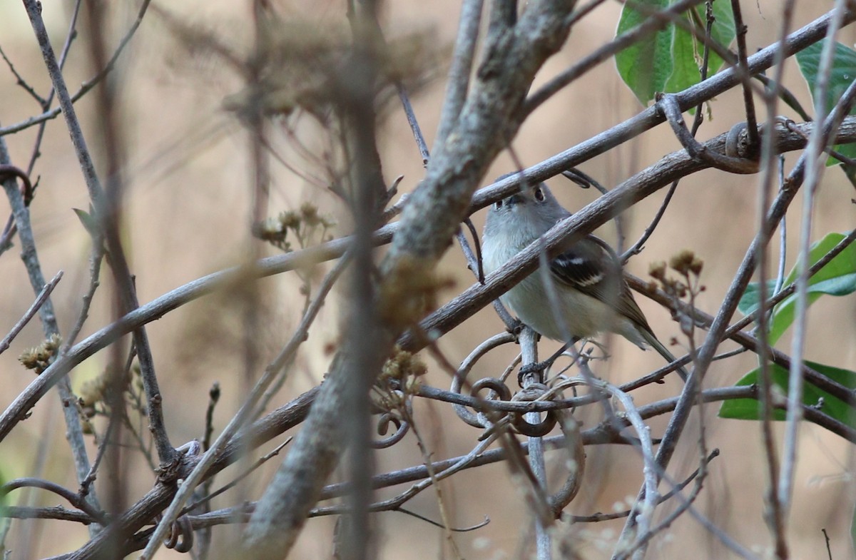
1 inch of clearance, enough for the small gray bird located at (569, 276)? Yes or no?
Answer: No
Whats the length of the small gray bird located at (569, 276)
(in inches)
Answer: About 3.9 inches.
